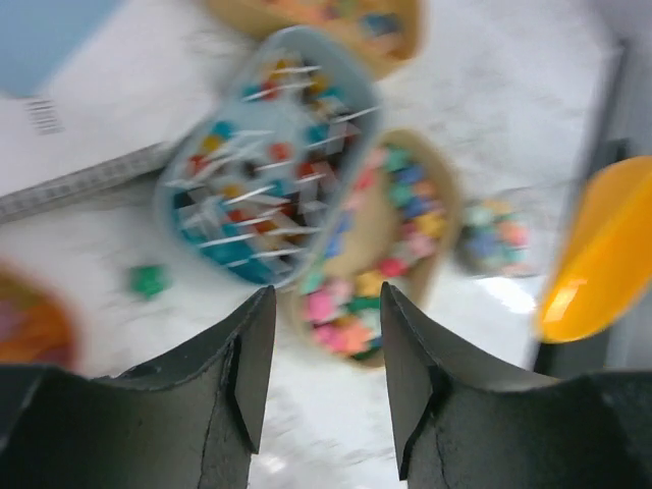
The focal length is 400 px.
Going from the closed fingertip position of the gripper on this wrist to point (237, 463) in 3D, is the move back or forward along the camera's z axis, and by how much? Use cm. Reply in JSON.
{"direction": "back", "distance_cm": 6.3}

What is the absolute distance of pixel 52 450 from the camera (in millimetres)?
35

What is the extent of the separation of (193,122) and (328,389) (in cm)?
21.7

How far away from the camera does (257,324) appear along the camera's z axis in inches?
4.19

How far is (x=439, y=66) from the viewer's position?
1.336 feet

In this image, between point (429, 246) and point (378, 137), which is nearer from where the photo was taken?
point (378, 137)

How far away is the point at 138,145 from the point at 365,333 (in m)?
0.20

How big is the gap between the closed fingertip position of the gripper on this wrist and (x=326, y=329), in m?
0.14

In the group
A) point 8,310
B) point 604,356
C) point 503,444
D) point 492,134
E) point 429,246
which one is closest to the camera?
point 503,444

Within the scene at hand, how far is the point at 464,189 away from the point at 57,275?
1.153 ft

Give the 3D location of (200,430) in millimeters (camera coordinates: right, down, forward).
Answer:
(-21, 29, 63)

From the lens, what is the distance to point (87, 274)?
0.786 ft

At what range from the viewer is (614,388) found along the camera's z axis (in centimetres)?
3.3

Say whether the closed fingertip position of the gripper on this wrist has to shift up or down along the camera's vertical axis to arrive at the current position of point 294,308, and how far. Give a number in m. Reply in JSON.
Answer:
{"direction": "down", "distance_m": 0.023}

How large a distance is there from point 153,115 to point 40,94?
6.0 centimetres

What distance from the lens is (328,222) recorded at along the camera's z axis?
0.903 feet

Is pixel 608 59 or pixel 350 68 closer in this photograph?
pixel 350 68

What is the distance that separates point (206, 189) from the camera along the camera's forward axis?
0.863ft

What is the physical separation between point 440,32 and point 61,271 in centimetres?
40.4

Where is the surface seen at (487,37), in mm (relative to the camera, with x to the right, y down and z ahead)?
(177, -238, 451)

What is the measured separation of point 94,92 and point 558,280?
0.28m

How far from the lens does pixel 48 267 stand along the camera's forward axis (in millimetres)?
230

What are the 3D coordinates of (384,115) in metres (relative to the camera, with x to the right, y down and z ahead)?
(0.048, -0.120, 0.366)

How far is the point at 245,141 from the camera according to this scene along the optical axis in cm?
29.0

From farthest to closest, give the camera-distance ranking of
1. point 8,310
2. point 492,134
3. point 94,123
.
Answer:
point 492,134
point 94,123
point 8,310

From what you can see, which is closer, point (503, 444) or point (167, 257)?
point (503, 444)

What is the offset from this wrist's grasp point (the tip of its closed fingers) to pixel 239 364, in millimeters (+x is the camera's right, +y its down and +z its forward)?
(-19, 8, -61)
